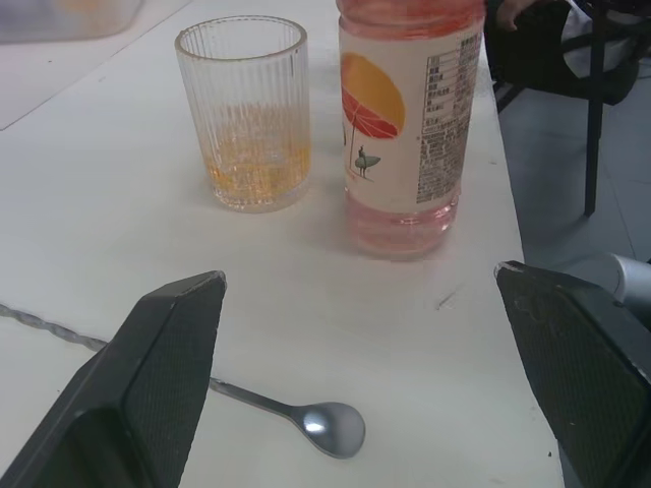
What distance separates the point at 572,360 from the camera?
72mm

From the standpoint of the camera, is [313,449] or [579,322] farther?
[313,449]

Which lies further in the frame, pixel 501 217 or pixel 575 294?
pixel 501 217

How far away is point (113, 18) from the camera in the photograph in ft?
1.460

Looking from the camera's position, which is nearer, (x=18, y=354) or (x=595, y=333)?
(x=595, y=333)

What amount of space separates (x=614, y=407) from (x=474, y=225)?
19.6 cm

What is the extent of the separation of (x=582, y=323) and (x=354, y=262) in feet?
0.537

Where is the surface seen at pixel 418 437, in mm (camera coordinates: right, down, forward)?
(37, 77, 161)

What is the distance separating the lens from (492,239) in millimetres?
240

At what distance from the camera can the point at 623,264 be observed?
0.363 metres

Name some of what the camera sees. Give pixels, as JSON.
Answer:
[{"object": "glass", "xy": [245, 112]}]

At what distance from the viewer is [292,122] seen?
22.2 cm

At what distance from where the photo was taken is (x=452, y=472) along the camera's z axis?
0.499 ft

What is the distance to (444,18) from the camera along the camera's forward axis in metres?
0.148

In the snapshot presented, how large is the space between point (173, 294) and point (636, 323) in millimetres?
82

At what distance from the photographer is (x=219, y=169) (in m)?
0.239

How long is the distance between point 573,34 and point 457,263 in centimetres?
130.5

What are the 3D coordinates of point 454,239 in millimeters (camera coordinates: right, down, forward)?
(76, -4, 241)
